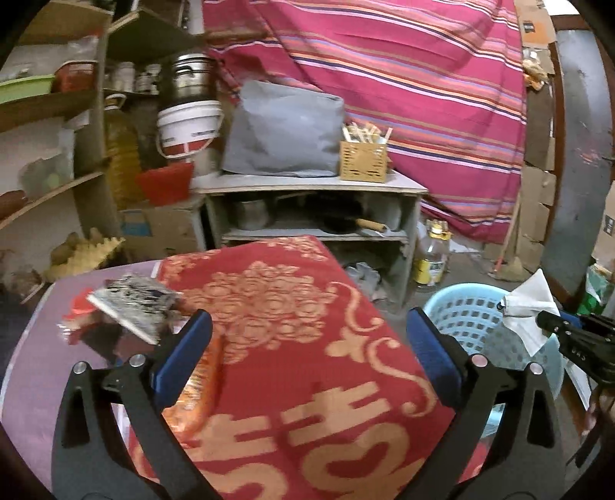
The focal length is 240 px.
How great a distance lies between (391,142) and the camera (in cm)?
96.1

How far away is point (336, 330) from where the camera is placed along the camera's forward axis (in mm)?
280

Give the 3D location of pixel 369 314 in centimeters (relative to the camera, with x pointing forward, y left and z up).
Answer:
(30.2, -8.3, -9.2)

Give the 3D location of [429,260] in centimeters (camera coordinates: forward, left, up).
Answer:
(100.8, -57.3, -7.5)

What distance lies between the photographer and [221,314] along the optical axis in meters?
0.31

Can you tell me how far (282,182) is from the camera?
0.74 metres

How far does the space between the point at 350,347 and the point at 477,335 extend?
27.5 centimetres

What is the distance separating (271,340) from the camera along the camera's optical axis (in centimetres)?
27.0

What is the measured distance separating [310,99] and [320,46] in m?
0.38

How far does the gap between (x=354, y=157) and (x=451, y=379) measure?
29.11 inches

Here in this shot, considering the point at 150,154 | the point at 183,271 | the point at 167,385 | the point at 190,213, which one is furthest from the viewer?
the point at 150,154

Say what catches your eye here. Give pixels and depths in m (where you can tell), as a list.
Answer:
- basket (461, 308): 0.324 m
- black-and-white packet (135, 304): 0.193 m
- red patterned cloth (308, 385): 0.213 m
- orange snack wrapper (200, 389): 0.178 m
- tissue (532, 308)

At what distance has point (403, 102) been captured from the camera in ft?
2.88

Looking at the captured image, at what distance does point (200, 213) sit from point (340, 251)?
2.063ft

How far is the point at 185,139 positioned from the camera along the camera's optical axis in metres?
0.79

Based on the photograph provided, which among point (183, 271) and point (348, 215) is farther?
point (348, 215)

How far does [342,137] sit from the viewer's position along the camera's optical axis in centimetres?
75.2

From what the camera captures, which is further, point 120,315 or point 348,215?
point 348,215
